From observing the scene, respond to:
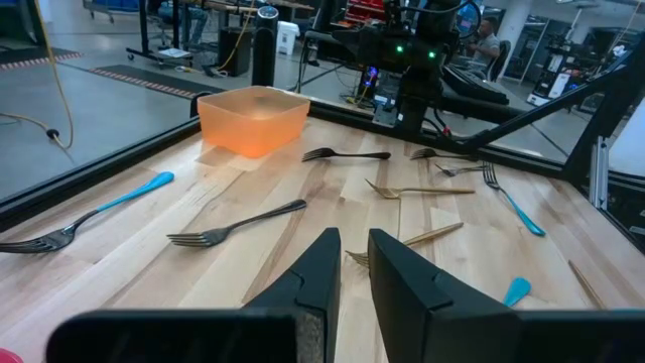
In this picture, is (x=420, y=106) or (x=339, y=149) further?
(x=420, y=106)

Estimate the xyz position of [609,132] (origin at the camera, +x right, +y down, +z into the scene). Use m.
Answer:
(0.559, -0.102, 0.635)

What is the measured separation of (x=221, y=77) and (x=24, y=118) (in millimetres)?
2195

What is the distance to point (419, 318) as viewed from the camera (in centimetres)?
6.4

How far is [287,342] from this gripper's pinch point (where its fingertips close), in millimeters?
76

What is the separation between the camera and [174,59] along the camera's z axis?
4.053 m

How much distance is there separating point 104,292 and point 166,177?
0.604 ft

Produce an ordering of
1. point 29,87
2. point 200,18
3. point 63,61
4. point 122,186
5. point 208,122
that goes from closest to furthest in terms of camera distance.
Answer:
point 122,186
point 208,122
point 29,87
point 63,61
point 200,18

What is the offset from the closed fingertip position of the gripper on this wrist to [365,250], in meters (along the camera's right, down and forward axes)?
(0.035, 0.055, 0.256)

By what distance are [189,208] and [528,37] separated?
5489 millimetres

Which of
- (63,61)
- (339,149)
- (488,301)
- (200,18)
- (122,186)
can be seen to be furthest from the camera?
(200,18)

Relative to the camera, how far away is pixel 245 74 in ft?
14.348

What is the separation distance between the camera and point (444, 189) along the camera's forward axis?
21.38 inches

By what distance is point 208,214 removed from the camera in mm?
370

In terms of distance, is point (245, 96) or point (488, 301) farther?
point (245, 96)

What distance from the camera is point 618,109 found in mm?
617

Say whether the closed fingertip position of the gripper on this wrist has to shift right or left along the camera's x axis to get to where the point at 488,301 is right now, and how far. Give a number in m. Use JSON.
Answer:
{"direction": "right", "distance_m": 0.021}

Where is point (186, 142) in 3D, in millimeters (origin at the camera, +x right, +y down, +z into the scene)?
(-221, -67, 519)

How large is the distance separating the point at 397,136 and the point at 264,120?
1.128ft

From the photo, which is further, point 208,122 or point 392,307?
point 208,122

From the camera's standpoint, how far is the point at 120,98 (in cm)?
292.2

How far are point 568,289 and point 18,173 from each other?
2.361 meters

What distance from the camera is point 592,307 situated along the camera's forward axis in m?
0.351

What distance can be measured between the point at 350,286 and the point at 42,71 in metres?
4.105

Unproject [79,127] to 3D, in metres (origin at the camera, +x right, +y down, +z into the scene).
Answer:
(-1.762, -0.407, 2.310)

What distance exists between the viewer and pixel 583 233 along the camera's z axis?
49.7cm

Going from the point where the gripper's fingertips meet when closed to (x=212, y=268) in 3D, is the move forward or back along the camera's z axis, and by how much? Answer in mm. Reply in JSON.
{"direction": "forward", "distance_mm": 191}
